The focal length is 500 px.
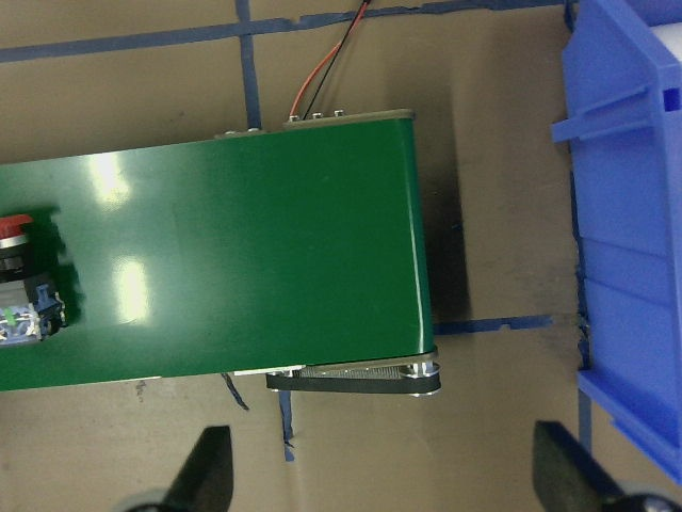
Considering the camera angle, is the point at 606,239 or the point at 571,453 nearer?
the point at 571,453

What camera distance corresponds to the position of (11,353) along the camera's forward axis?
0.333 metres

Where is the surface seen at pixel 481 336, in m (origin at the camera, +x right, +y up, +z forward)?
(0.108, -0.063, 0.389)

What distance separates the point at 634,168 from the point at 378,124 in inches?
5.84

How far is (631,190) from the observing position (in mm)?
288

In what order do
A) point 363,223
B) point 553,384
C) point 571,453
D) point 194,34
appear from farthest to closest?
point 553,384, point 194,34, point 363,223, point 571,453

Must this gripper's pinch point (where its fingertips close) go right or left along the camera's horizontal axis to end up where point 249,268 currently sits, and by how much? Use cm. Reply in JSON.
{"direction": "left", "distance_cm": 7.2}

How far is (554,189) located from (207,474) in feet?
1.094

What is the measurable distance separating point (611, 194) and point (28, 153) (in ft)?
1.385

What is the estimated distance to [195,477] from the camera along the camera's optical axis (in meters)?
0.116

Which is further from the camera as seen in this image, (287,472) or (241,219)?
(287,472)

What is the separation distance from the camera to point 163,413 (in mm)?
406

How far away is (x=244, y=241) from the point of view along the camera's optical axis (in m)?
0.319

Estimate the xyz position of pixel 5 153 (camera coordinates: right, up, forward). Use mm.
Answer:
(-263, 80, 384)

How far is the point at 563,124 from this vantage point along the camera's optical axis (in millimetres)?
349

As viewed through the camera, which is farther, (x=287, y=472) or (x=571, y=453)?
(x=287, y=472)

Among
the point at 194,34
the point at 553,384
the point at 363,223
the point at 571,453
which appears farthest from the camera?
the point at 553,384

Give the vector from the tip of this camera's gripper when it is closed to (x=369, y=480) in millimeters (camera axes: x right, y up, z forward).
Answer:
(10, -127, 247)

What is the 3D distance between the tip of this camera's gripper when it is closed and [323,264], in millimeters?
168

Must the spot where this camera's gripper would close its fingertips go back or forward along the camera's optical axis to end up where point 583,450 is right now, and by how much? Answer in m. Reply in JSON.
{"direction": "back", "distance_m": 0.034}

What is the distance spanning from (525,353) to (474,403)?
0.186 ft

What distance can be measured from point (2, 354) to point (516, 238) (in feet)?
1.227

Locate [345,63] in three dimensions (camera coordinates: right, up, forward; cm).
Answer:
(0.2, 14.2, 36.7)

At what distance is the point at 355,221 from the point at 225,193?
84 mm

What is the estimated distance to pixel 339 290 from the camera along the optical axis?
0.319 m

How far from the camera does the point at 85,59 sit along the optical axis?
1.224ft

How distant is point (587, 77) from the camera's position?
316 millimetres
